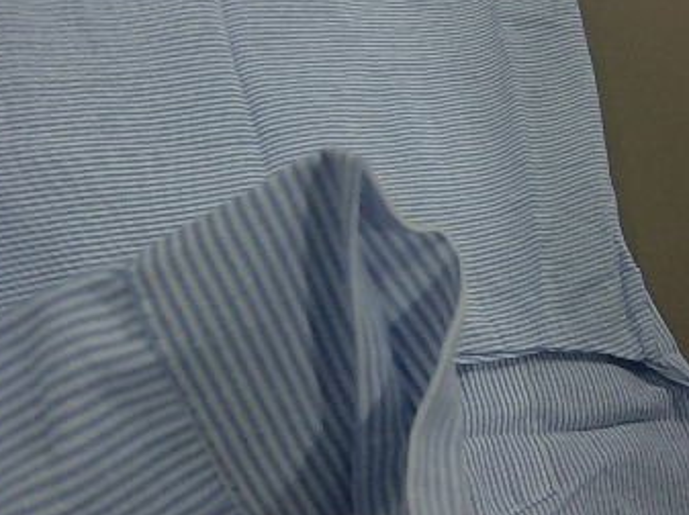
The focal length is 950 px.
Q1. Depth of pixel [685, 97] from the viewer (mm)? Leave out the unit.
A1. 494

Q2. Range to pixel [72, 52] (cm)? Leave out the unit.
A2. 35.8

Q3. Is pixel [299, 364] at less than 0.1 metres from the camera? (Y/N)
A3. N

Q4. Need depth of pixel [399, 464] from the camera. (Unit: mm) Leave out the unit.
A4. 196

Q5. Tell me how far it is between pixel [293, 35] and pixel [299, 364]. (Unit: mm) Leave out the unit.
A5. 225

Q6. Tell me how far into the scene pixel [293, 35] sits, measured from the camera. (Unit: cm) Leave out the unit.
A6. 40.2

